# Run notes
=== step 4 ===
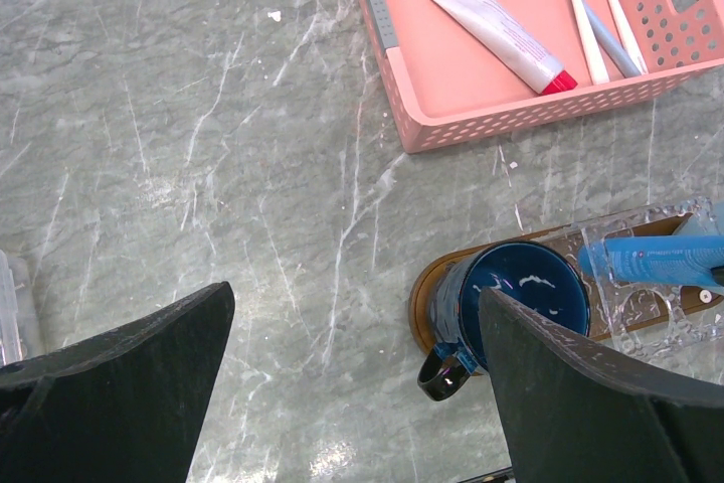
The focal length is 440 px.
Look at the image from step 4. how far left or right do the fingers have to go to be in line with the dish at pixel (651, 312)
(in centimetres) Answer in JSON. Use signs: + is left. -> {"left_cm": -19.0}
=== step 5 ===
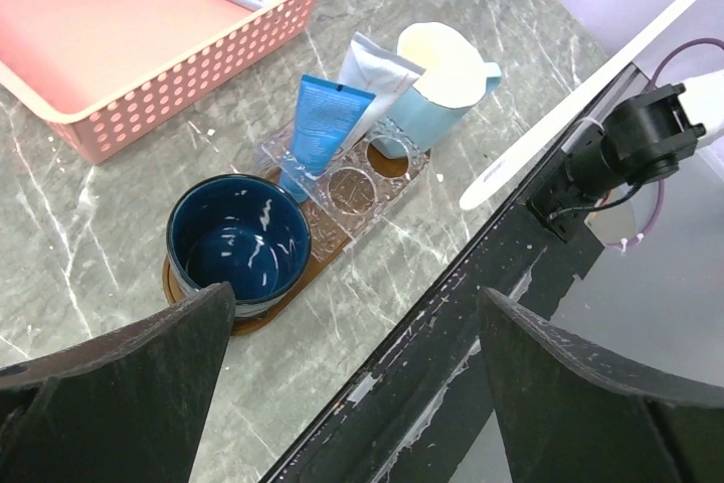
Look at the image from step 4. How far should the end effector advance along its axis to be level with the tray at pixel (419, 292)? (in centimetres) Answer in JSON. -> {"answer_cm": 10.9}
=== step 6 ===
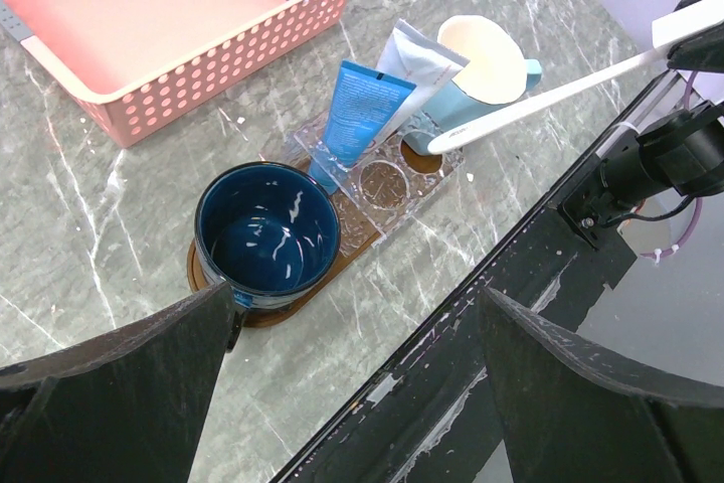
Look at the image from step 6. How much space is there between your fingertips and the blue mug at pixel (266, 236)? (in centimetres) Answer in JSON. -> {"answer_cm": 20.8}
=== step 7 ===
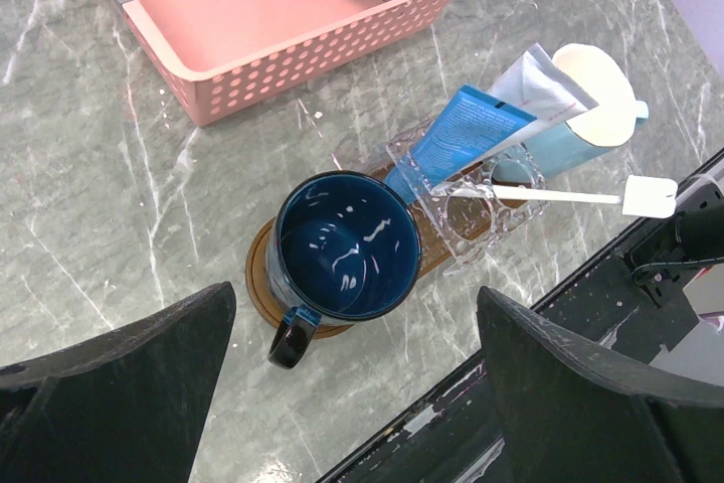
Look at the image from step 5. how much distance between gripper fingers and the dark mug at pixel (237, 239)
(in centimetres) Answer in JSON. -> {"answer_cm": 22.2}
